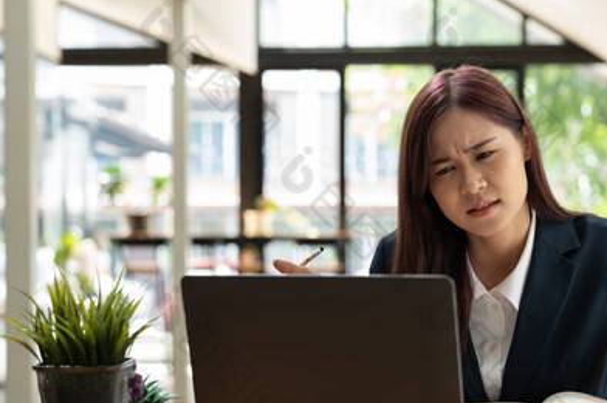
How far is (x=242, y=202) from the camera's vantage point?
10383 millimetres

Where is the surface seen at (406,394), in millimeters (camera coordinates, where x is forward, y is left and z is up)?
(1258, -120, -224)

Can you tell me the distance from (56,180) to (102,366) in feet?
25.1

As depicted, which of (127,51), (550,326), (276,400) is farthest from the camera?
(127,51)

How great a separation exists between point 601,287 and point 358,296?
73 cm

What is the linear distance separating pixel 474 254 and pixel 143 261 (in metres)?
7.96

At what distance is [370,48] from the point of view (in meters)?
10.4

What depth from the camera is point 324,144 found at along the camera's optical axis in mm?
10435

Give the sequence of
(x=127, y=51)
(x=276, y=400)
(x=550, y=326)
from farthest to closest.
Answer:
(x=127, y=51) → (x=550, y=326) → (x=276, y=400)

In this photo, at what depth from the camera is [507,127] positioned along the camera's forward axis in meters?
1.88

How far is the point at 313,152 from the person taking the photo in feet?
34.3

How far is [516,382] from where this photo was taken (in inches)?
72.1

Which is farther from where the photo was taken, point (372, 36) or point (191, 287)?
point (372, 36)

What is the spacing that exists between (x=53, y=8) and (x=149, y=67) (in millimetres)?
1164

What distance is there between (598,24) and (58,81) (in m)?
4.44

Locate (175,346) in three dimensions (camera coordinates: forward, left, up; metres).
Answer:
(7.07, 0.83, -0.94)

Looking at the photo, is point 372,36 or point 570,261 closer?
point 570,261

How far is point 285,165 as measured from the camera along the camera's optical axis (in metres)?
10.4

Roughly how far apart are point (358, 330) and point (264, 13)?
9537 mm

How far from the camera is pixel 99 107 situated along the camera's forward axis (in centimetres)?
948

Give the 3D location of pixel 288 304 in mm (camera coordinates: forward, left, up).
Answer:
(1290, 17, -122)

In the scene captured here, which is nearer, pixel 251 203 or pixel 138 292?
pixel 138 292

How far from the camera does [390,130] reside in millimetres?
10371
